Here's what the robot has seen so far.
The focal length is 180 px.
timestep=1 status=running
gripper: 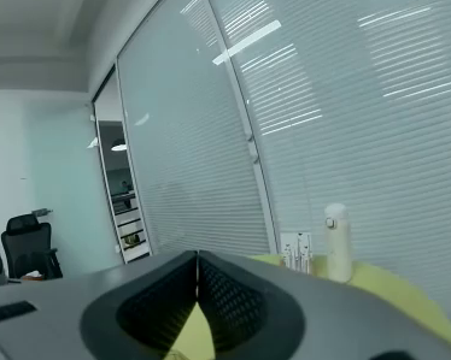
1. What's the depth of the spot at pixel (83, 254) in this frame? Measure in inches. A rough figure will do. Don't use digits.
Fifty-two inches
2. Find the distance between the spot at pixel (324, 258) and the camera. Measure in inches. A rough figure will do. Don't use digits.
Twenty-one inches
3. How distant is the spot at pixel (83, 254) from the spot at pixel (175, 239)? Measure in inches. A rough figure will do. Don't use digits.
Forty-one inches
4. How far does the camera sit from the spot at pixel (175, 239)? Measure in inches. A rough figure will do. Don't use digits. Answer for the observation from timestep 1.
Forty-three inches
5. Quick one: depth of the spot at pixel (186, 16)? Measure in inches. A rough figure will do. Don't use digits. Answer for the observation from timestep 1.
Twenty-nine inches
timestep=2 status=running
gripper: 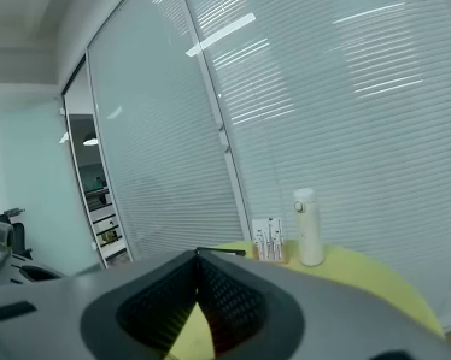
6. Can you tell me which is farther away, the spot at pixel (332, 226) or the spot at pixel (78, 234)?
The spot at pixel (78, 234)
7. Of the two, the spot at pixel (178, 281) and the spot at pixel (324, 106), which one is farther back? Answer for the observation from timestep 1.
The spot at pixel (324, 106)
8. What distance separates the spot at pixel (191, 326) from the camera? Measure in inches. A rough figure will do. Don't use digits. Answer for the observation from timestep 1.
Fifteen inches
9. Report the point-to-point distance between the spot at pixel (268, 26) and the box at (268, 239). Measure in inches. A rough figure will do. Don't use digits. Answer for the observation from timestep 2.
Twenty-nine inches
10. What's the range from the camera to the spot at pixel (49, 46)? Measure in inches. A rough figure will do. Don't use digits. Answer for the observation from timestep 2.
Forty-five inches
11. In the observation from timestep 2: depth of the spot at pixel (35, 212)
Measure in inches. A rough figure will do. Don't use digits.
Forty-one inches
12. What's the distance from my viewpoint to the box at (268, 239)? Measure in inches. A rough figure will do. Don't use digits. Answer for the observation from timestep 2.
Twenty-one inches
